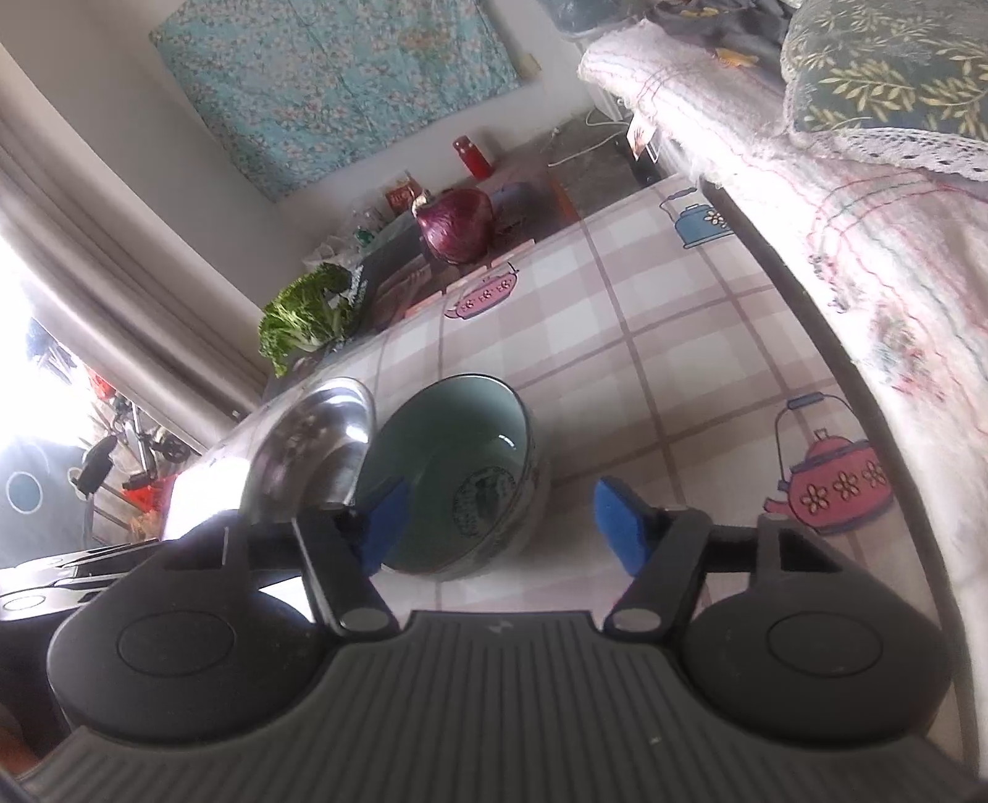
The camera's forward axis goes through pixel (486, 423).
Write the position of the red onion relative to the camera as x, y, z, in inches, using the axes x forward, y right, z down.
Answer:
(19.4, -1.9, -6.7)
